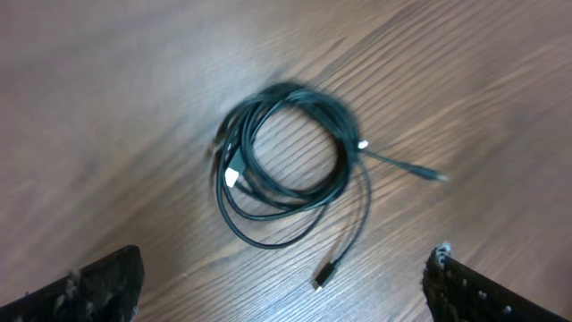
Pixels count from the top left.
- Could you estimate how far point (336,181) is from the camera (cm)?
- It's roughly 28.6 cm from the lens.
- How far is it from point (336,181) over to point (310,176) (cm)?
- Around 2.6 cm, point to point.
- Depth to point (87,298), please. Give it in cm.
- Point (87,298) sits about 7.0 cm away.
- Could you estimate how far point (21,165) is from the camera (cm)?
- The camera is 22.7 cm from point (21,165).
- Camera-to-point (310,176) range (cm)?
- Looks like 28.9 cm.
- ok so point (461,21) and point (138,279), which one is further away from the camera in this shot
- The farther one is point (461,21).
